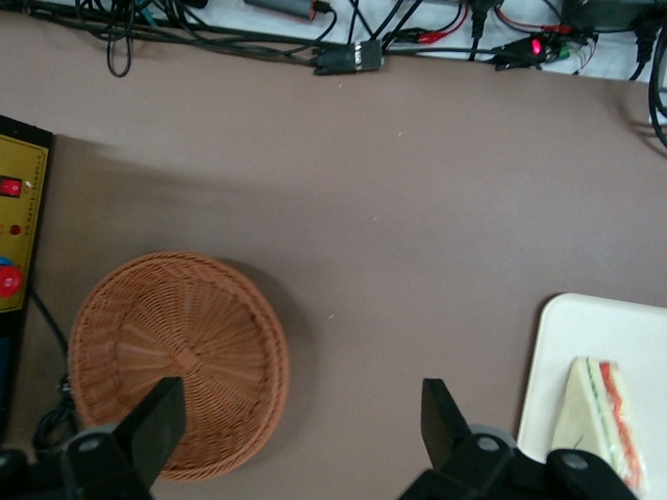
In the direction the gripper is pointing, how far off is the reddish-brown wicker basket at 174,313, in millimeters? 373
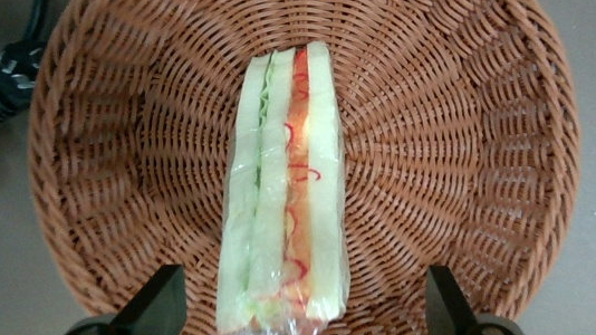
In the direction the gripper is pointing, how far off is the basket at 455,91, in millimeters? 116
